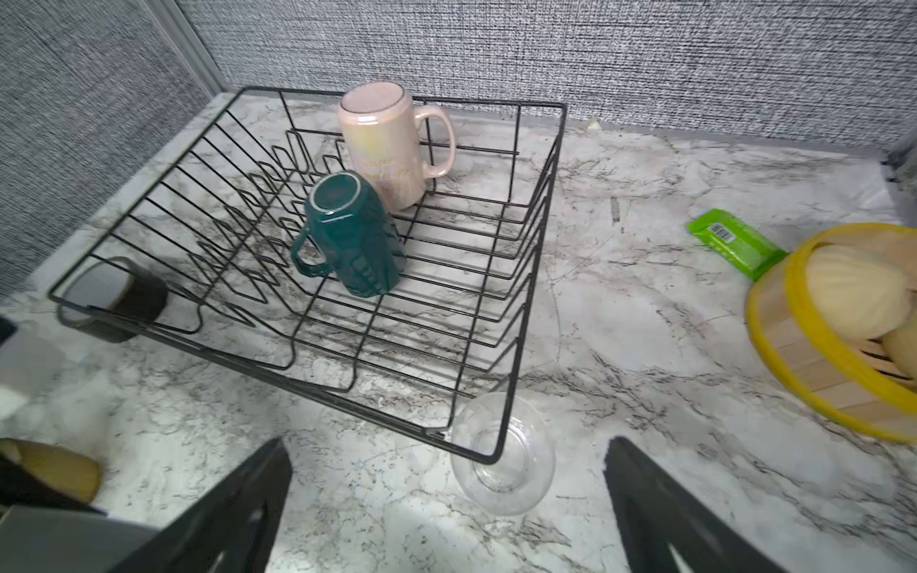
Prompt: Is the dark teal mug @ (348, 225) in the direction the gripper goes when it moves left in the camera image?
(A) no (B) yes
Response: B

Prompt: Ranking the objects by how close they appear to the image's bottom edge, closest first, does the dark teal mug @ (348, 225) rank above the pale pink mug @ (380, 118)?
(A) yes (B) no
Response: A

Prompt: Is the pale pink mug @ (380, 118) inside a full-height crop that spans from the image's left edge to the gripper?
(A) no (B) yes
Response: B

